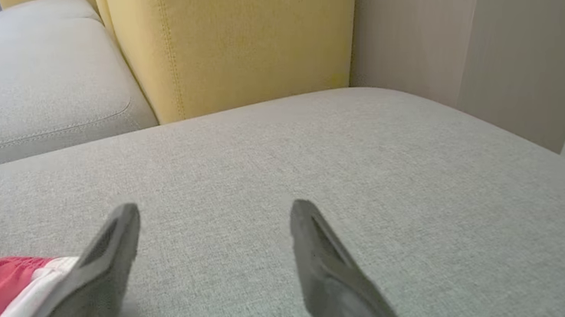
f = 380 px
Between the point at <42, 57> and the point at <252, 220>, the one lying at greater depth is the point at <42, 57>.
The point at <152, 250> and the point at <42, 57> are 76.0 cm apart.
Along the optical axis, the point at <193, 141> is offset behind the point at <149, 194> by 8.6 cm.
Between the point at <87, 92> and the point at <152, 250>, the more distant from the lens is the point at <87, 92>.
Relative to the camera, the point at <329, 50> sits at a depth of 59.5 cm.
